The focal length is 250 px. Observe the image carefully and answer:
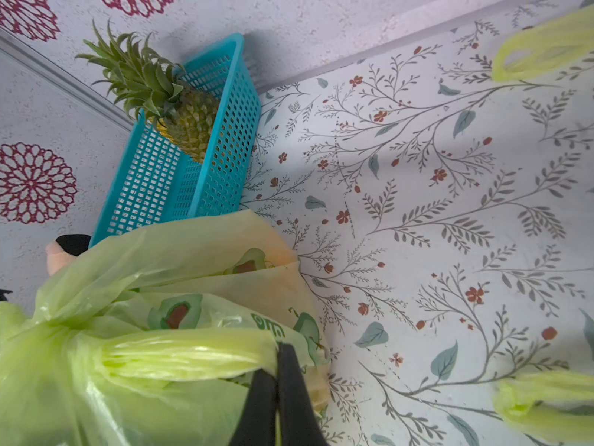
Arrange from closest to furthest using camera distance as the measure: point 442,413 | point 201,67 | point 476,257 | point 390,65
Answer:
point 442,413
point 476,257
point 390,65
point 201,67

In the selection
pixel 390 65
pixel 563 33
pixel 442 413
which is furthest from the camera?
pixel 390 65

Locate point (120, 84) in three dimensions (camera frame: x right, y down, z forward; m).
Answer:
(-0.265, -0.193, 0.350)

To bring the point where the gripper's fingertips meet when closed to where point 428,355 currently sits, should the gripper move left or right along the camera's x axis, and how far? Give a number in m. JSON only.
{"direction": "right", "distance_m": 0.123}

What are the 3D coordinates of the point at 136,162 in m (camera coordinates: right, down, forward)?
(-0.312, -0.110, 0.458)

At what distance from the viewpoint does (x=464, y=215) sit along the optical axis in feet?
0.833

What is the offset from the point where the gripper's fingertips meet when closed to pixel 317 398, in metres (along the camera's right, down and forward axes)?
(0.025, 0.103, 0.141)

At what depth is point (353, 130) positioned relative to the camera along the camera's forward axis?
345mm

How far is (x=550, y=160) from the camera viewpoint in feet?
0.777

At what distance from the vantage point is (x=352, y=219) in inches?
12.05

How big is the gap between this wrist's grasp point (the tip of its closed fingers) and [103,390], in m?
0.084

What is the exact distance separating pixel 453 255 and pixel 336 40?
1.146ft

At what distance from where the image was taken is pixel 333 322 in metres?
0.280

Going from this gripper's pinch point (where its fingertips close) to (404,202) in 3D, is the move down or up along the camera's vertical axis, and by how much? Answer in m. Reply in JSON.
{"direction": "up", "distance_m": 0.071}

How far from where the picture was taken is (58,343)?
113mm

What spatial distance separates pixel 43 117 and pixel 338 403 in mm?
803

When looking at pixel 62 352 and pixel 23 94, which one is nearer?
pixel 62 352

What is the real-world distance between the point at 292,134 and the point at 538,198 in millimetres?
293

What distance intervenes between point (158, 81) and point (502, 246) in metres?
0.406

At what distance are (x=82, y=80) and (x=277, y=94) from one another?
0.518m

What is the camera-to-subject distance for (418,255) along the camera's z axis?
262 mm

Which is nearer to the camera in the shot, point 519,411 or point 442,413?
point 519,411

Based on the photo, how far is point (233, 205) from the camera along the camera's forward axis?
38.1 centimetres

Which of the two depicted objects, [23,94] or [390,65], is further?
[23,94]

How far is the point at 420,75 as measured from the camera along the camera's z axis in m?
0.322

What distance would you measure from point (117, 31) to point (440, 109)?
558 millimetres

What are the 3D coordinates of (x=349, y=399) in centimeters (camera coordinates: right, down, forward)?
(5.0, 16.1, 25.2)
